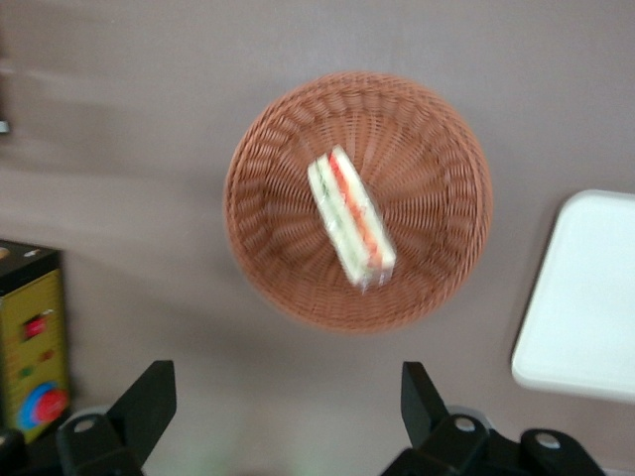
When the pale triangular sandwich wedge at (351, 217) and the reddish-brown wicker basket at (268, 150) are compared by distance to the fingertips, the closer is the pale triangular sandwich wedge.
